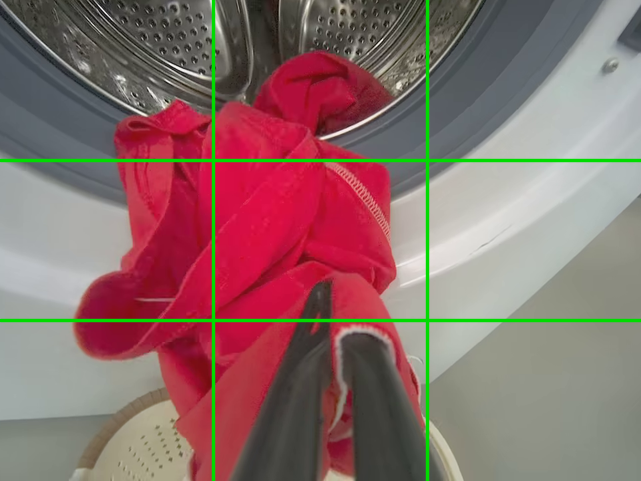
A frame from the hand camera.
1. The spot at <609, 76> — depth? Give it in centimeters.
17.0 centimeters
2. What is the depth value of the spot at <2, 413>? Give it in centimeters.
34.7 centimeters
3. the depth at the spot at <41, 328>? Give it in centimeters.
28.3 centimeters
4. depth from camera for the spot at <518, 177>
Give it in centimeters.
21.3 centimeters
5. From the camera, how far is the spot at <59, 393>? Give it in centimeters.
36.4 centimeters
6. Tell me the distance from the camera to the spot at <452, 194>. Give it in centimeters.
22.6 centimeters
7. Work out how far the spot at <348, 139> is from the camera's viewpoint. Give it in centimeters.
25.3 centimeters
